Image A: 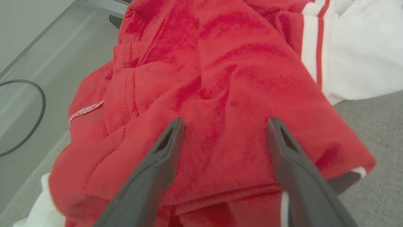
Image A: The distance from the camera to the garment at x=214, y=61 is 5in.
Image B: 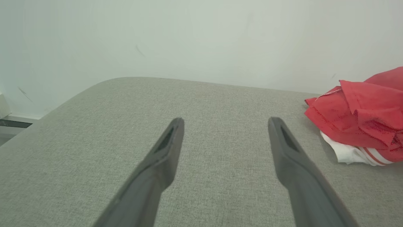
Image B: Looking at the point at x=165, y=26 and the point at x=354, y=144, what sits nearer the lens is the point at x=354, y=144.
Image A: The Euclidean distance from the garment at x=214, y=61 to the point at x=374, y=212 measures 5in.
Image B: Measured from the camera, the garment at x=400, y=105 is 8in away.
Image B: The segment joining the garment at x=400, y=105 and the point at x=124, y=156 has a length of 13in.
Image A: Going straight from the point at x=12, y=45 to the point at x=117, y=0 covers 12in.
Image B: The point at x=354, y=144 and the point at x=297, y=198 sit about 9in from each other.
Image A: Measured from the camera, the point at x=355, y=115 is 5in away.
